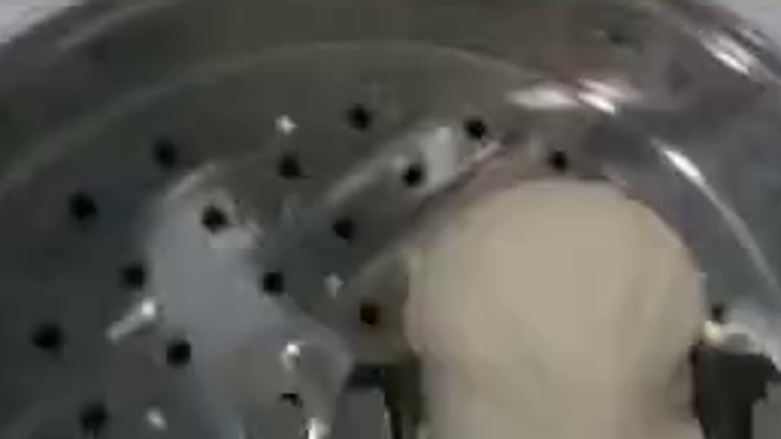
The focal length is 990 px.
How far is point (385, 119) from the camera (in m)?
0.29
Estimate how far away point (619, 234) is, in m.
0.21
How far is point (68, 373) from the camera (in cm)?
24.6
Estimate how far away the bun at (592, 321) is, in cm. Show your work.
Actual size ~ 6.3 cm
Edge pixels: (401, 325), (703, 319)
Size in the image = sqrt((703 - 401)**2 + (325 - 319)**2) = 302 px
Distance = focal length * actual size / size in the image = 990 * 6.3 / 302 = 20.7 cm
